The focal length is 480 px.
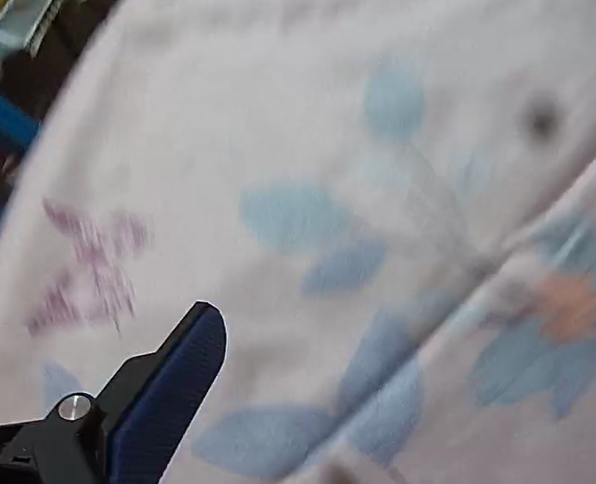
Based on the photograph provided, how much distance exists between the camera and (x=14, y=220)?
0.755 feet

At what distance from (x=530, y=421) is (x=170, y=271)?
0.476 feet

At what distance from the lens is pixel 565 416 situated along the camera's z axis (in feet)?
0.433

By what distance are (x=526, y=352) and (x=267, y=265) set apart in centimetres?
9.8

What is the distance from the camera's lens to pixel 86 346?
0.630 feet

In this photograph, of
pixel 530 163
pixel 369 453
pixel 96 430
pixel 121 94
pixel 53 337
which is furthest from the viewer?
pixel 121 94

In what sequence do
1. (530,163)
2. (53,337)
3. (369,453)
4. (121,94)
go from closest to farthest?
(369,453), (530,163), (53,337), (121,94)

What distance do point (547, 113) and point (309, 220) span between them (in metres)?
0.107

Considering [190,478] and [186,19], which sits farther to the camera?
[186,19]

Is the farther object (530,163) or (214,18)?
(214,18)

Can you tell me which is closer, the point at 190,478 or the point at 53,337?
the point at 190,478

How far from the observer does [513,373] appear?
143 mm

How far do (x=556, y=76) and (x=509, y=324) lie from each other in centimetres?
11.4

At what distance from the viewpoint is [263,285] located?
18.1cm

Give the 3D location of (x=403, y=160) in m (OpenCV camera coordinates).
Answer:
(0.041, -0.032, 0.184)

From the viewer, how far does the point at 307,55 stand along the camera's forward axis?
8.67 inches

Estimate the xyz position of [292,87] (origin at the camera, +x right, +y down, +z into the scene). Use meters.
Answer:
(-0.004, -0.070, 0.214)

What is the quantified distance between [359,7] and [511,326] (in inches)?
6.84

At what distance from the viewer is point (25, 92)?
5.258 feet

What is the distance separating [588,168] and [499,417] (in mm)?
101

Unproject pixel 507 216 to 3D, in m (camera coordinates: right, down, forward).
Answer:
(0.076, -0.008, 0.163)

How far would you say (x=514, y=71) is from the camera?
186 mm

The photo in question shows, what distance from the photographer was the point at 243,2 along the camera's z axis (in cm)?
25.1
